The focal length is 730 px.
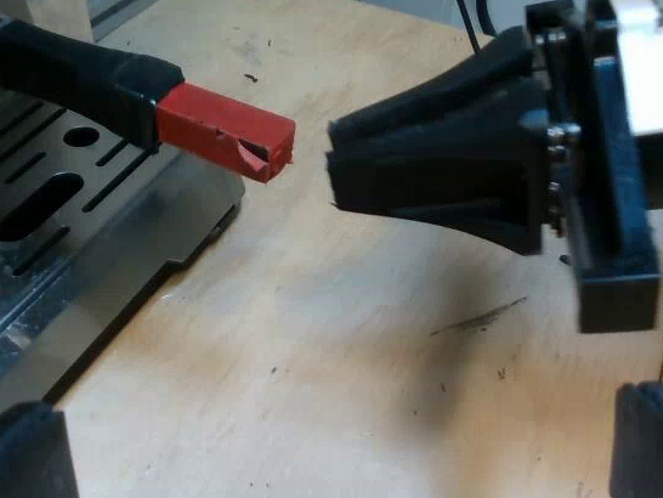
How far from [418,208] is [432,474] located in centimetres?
14.1

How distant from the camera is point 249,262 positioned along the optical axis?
0.424m

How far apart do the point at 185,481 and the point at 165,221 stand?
5.18 inches

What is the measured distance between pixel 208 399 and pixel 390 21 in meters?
0.415

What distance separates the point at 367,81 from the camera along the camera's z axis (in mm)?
576

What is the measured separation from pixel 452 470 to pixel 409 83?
0.335 metres

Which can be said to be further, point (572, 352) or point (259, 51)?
point (259, 51)

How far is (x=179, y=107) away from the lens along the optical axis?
0.260 meters

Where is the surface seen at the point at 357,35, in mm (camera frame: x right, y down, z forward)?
(22, -178, 628)

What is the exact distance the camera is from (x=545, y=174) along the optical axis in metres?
0.231

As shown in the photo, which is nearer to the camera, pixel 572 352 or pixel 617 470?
pixel 617 470

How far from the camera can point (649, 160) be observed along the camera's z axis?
235 mm

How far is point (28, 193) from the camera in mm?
371

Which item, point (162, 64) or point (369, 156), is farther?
point (162, 64)

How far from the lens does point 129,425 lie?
340 mm

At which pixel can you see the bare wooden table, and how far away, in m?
(326, 375), 0.368 m

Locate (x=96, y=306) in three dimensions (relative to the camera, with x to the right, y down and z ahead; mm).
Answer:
(-109, 27, 342)

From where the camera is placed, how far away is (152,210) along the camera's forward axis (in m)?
0.373

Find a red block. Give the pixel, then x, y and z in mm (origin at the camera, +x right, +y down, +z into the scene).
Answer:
[222, 130], at (-37, -41, 255)
